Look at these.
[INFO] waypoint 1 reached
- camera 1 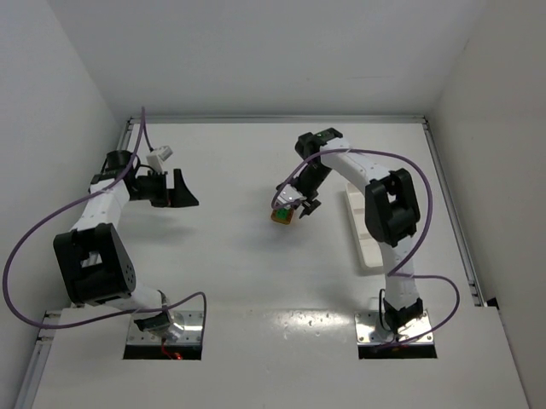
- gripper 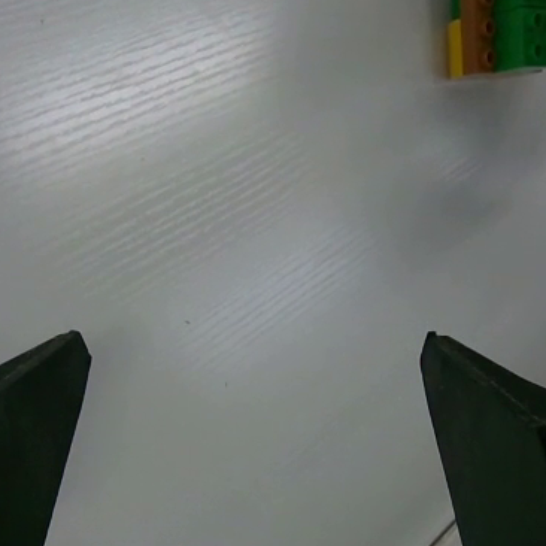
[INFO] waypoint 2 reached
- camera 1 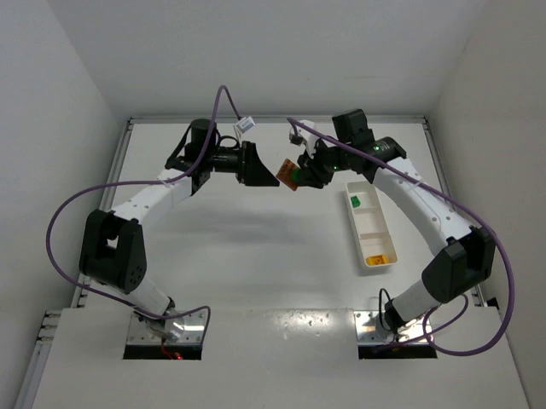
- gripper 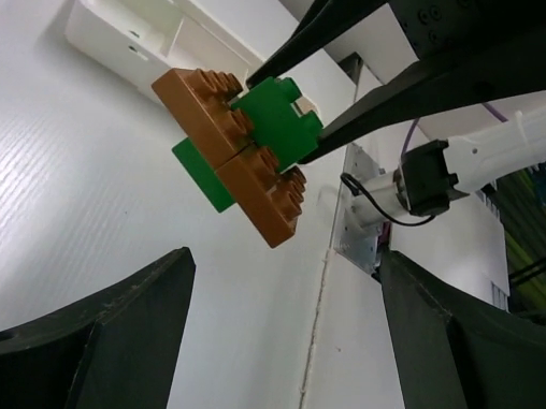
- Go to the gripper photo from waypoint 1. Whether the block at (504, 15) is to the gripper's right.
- Yes
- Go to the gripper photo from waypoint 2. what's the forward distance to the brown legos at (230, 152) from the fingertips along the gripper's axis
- Roughly 1.5 cm.
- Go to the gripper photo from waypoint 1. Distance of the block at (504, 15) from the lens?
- 32.2 cm from the camera.
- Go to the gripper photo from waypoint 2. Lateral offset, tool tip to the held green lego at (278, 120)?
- For the held green lego at (278, 120): 0.2 cm left.
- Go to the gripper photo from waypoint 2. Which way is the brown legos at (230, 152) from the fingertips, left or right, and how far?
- That's 1.6 cm left.
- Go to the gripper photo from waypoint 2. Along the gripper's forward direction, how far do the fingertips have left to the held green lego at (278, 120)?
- 4.3 cm along the approach axis.
